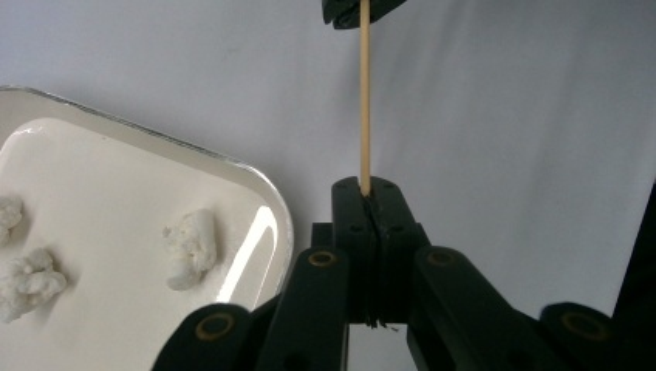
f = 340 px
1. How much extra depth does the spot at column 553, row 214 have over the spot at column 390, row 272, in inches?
Relative to the camera, the spot at column 553, row 214 is deeper than the spot at column 390, row 272 by 2.4 inches.
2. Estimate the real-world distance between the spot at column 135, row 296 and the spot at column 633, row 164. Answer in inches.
Between the spot at column 135, row 296 and the spot at column 633, row 164, the distance is 8.5 inches.
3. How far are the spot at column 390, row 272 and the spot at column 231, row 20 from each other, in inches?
distance from the spot at column 390, row 272 to the spot at column 231, row 20 is roughly 5.3 inches
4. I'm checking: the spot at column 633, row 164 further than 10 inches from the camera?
No.
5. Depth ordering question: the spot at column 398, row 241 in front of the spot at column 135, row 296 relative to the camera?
Yes.
